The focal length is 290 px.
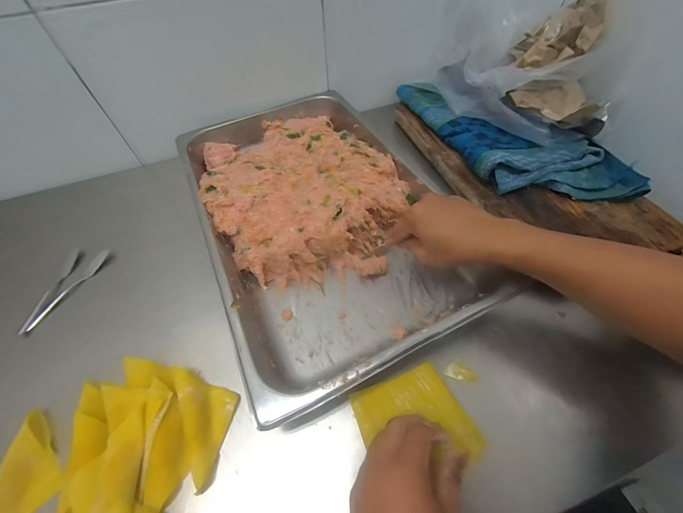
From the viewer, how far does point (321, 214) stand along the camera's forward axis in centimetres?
39.0

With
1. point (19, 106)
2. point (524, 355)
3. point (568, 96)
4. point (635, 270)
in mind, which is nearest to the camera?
point (635, 270)

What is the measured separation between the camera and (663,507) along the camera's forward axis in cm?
49.5

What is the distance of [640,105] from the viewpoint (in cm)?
54.5

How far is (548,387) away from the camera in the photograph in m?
0.393

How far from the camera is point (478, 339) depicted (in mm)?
442

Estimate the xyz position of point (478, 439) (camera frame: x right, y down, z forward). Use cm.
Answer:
(13.6, 18.1, 29.0)

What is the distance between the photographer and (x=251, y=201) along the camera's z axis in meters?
0.408

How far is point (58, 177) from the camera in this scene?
2.076 ft

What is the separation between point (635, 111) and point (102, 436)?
0.957 m

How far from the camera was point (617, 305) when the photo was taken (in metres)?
0.269

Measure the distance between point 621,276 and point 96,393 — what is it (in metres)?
0.531

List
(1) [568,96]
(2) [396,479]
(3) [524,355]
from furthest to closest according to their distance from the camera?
(1) [568,96] > (3) [524,355] > (2) [396,479]

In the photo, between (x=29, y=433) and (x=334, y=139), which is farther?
(x=334, y=139)

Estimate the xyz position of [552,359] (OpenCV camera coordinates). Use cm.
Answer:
(28.2, 13.8, 39.2)

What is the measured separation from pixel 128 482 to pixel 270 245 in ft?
0.878

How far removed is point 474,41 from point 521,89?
0.401ft

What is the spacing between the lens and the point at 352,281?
1.316 ft

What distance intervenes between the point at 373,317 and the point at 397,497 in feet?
0.607

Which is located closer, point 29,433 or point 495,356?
point 29,433

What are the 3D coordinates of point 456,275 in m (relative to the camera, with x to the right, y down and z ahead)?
(0.152, 0.025, 0.385)

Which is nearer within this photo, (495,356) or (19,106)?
(495,356)

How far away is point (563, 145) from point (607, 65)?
0.265m
